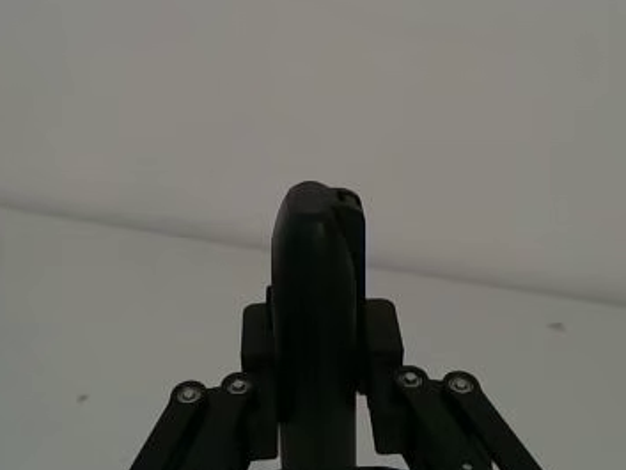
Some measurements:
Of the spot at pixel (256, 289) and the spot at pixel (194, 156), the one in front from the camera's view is the spot at pixel (256, 289).
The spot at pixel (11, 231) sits 46 centimeters from the camera.
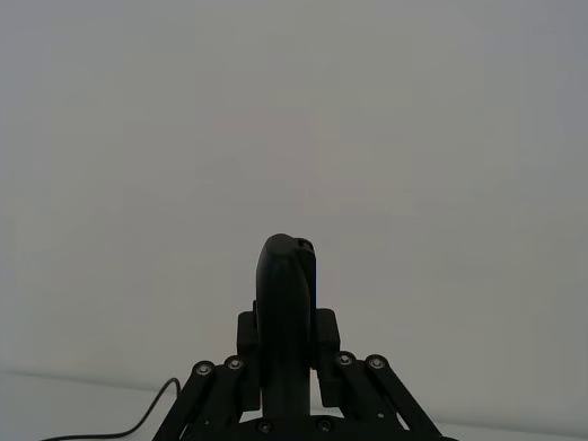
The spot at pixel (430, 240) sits 46 centimeters from the camera.
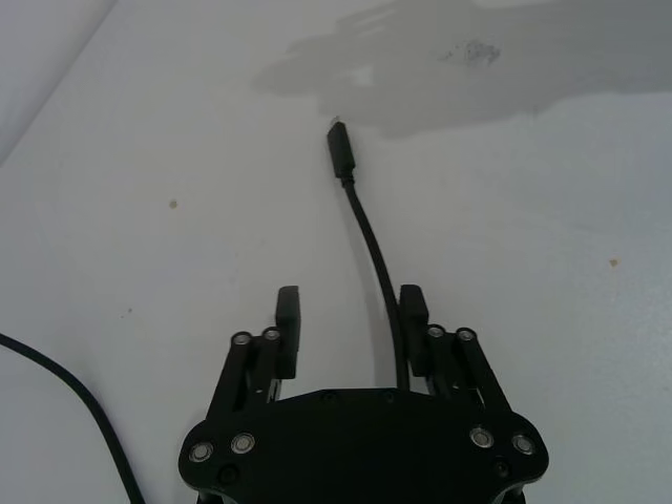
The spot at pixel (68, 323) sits 20 centimeters from the camera.
